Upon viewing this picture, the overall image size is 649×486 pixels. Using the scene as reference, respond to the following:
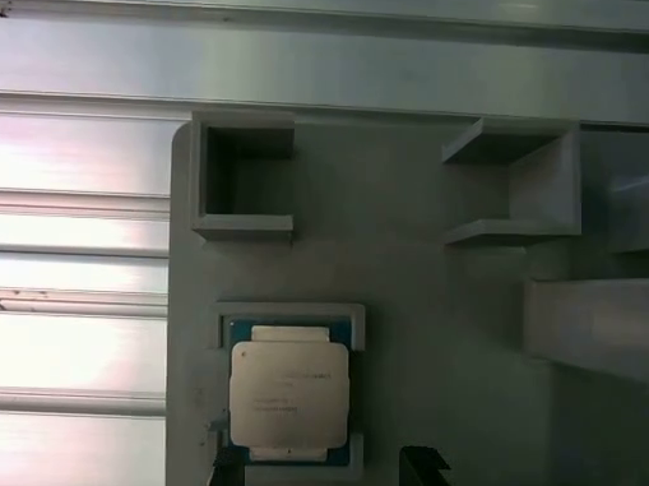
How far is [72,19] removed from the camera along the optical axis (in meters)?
0.20

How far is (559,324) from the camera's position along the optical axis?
0.18m

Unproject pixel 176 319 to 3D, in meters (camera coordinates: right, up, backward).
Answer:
(-0.057, -0.030, -0.191)

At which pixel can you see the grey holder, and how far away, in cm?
[435,355], 20.0 cm

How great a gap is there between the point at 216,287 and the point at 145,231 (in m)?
0.04

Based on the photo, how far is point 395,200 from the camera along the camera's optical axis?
20.3cm

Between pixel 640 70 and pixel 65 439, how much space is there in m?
0.28

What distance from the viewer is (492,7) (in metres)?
0.22

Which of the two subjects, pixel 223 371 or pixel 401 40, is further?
pixel 401 40

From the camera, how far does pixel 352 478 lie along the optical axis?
0.18 m

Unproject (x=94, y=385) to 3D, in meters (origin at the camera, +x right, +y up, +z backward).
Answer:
(-0.091, -0.057, -0.192)

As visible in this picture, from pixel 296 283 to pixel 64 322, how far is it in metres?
0.09

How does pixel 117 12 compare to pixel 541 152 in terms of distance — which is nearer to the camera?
pixel 541 152

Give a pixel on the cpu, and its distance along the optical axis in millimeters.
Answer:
[288,398], 178 millimeters

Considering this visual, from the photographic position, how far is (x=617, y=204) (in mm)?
207

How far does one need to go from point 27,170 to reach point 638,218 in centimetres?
23.8

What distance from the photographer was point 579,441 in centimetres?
20.3

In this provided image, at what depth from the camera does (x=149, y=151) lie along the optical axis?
0.20m
